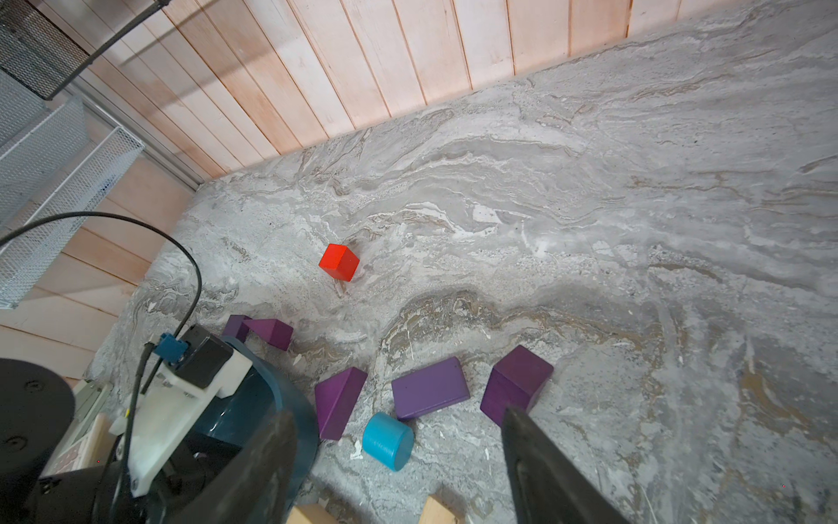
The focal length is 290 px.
### narrower than 2 inches, the wedge? (Y/N)
Y

### Any idea how far the wedge at column 339, row 398 is from the table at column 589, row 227 (inches)? Tell me briefly.
Straight line: 10.3 inches.

### Could you estimate how far the wedge is from the camera (inches)? Tell me briefly.
Somewhere near 10.0 inches.

